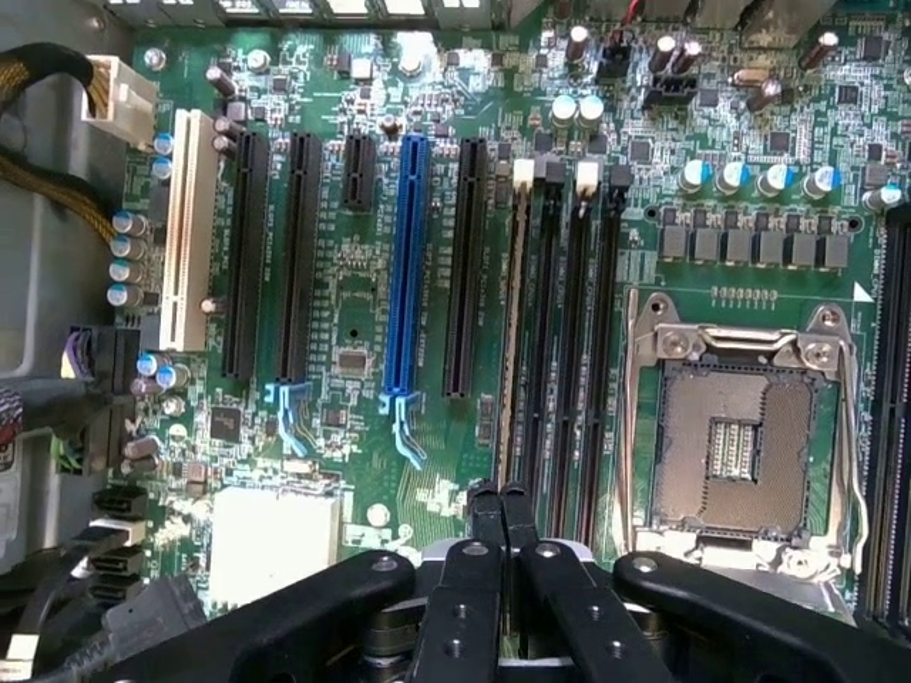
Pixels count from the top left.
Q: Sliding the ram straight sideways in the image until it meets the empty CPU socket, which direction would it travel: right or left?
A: right
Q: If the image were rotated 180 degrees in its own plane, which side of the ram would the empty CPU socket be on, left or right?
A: left
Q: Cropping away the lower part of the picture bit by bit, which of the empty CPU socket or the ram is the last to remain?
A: the ram
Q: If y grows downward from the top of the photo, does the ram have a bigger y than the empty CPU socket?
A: no
